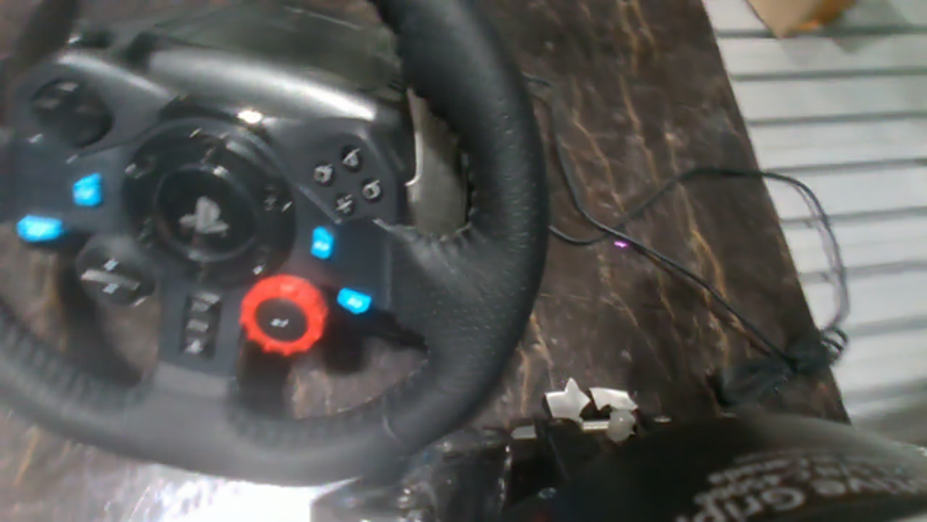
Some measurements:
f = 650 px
(1) Between the red knob and the black round steering wheel hub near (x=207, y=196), which one is actually smaller? Format: JSON
Solution: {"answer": "red knob"}
(2) quick one: in the image, would the black round steering wheel hub go down or up to get to the red knob? Format: JSON
Solution: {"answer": "down"}
